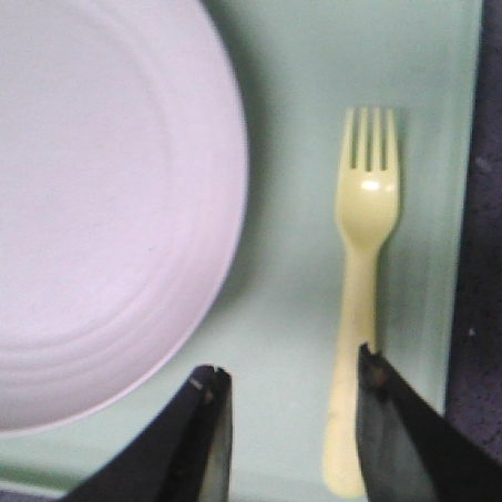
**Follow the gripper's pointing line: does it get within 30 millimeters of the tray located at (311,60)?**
no

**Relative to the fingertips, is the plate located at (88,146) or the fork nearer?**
the fork

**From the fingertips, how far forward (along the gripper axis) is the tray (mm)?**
146 millimeters

